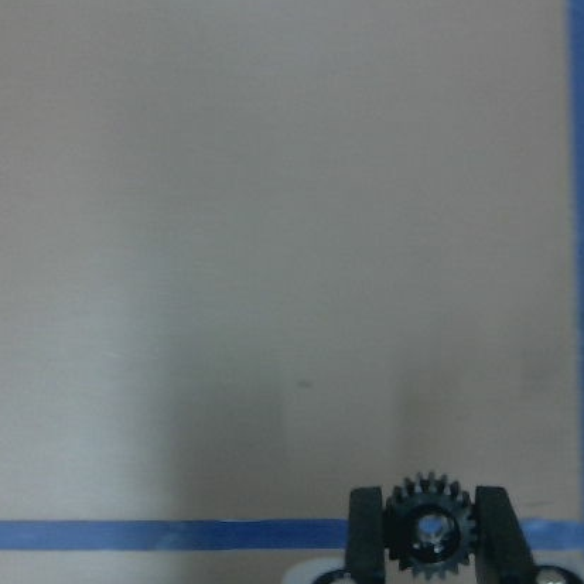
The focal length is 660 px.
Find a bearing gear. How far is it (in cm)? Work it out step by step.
Pixel: (431, 528)
Endpoints: (425, 477), (435, 574)
Apparent size = sqrt((435 - 425)^2 + (574 - 477)^2) = 98 px
Actual size: about 2.1 cm
Distance = focal length * actual size / apparent size = 660 * 2.1 / 98 = 14.1 cm
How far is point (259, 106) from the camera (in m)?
0.22
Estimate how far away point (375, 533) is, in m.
0.13
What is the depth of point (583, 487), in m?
0.22
